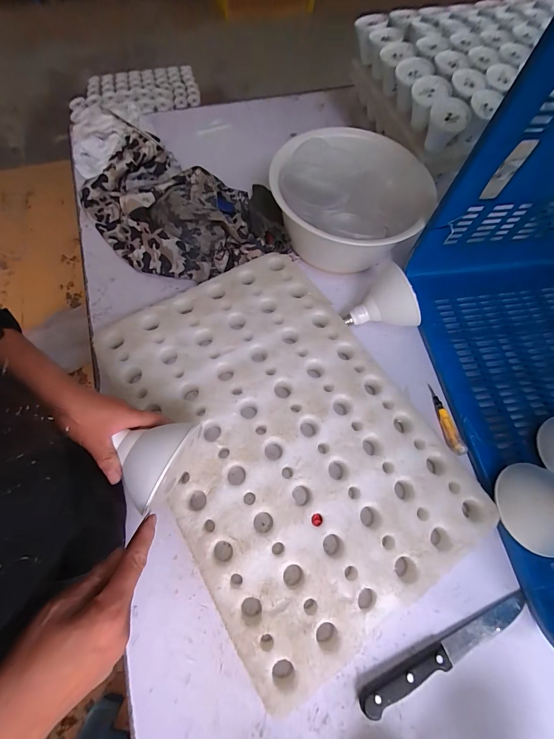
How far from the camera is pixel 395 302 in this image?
0.50m

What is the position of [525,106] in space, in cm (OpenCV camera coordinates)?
(26.9, -28.5, 33.7)

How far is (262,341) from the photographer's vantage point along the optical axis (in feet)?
1.67

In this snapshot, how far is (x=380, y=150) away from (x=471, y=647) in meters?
0.76

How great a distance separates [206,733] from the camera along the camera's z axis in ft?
1.13

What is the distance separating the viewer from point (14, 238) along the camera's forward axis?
1.55 meters

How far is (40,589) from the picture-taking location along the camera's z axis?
222mm

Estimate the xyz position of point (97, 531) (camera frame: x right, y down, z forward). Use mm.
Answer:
(-175, 157, 303)

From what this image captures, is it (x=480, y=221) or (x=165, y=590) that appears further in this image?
(x=480, y=221)

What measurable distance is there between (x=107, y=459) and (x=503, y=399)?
0.57 meters

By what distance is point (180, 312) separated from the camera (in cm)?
52.6

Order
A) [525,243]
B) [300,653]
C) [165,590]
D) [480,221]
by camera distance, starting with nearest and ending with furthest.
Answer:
[300,653], [165,590], [480,221], [525,243]

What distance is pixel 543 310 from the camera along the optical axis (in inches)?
22.52

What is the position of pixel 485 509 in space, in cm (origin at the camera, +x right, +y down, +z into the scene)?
(27.7, 18.6, 41.1)

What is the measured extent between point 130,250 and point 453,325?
2.013ft

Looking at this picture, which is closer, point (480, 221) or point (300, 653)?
point (300, 653)

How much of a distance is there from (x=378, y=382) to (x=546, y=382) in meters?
0.29

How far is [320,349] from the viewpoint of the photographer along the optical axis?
0.51 meters

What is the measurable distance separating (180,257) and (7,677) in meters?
0.52

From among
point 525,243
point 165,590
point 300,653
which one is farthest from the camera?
point 525,243

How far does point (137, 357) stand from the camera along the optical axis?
19.05 inches

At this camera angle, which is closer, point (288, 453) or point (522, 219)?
point (288, 453)

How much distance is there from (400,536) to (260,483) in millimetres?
190
